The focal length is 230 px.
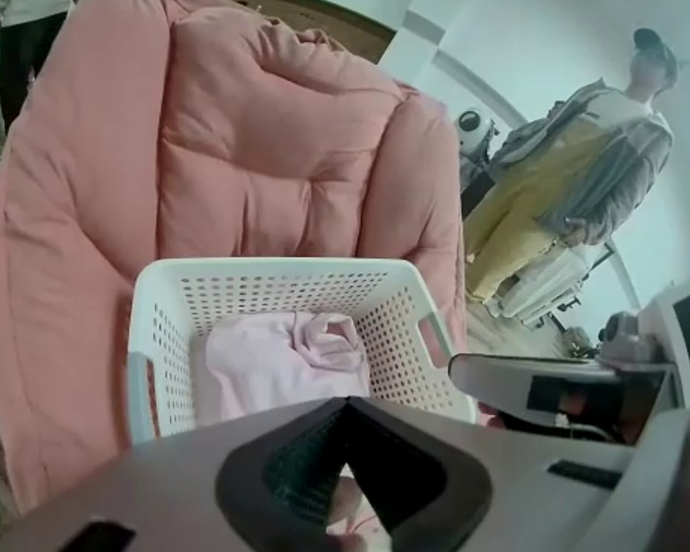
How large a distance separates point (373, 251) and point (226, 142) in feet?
0.950

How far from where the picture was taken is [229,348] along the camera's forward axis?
270mm

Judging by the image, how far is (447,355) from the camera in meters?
0.278

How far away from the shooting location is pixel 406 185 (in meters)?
0.375

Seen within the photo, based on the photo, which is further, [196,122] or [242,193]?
[242,193]

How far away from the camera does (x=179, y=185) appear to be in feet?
0.794

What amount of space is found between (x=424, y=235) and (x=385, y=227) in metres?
0.070

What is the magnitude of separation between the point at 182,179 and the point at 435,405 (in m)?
0.455

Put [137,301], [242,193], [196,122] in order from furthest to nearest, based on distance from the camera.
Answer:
[242,193] > [196,122] > [137,301]

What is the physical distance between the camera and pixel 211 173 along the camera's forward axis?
262 millimetres

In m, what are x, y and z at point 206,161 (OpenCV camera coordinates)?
(-0.178, -0.150, 0.253)

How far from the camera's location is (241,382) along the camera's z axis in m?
0.252

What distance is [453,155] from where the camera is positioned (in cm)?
38.2

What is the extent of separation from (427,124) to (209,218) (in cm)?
40.0

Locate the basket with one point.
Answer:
(286,268)

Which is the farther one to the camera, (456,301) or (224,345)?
(456,301)

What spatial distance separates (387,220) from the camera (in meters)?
0.393

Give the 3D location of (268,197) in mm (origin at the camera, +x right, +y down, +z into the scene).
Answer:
(-115, -118, 324)
